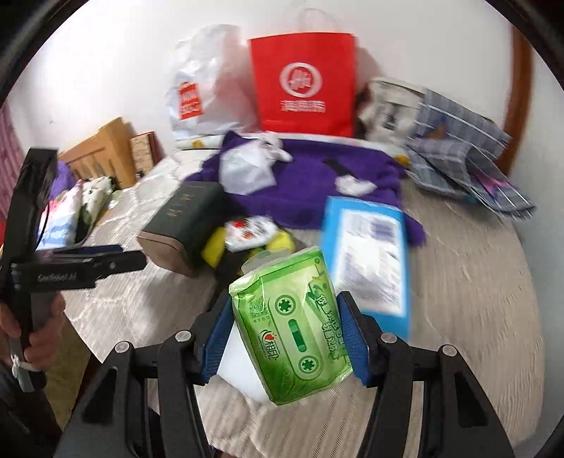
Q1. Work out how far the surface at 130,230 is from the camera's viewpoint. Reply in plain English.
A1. The depth of the surface at 130,230 is 33.7 cm.

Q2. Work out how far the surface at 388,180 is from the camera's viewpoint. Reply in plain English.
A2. The depth of the surface at 388,180 is 29.3 cm.

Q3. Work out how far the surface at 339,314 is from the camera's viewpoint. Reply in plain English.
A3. The depth of the surface at 339,314 is 10.2 cm.

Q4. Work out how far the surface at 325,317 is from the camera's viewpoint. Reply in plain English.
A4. The depth of the surface at 325,317 is 9.9 cm.

